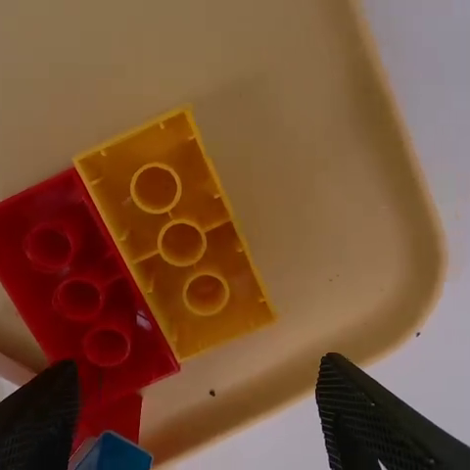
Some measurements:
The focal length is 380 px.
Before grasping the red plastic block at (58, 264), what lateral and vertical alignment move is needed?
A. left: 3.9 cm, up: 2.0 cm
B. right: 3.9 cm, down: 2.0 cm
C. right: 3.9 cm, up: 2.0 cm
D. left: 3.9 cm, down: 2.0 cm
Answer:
A. left: 3.9 cm, up: 2.0 cm
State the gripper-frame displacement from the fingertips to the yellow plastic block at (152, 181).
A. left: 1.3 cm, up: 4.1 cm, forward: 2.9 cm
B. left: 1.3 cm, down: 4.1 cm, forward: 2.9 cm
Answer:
A. left: 1.3 cm, up: 4.1 cm, forward: 2.9 cm
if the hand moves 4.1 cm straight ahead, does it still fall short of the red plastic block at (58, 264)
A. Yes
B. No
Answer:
B. No
